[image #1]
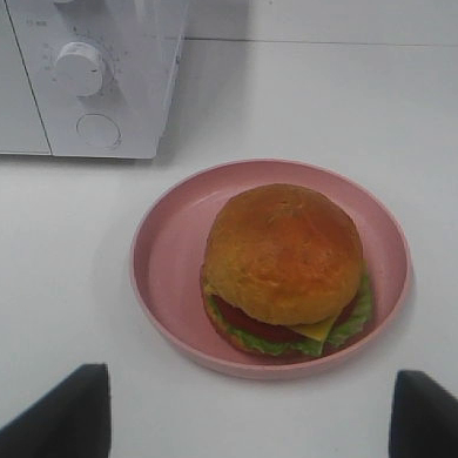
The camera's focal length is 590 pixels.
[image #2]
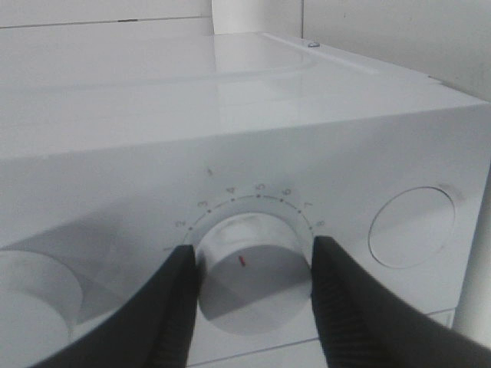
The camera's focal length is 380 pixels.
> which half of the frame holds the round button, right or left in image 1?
left
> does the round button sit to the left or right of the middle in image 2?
right
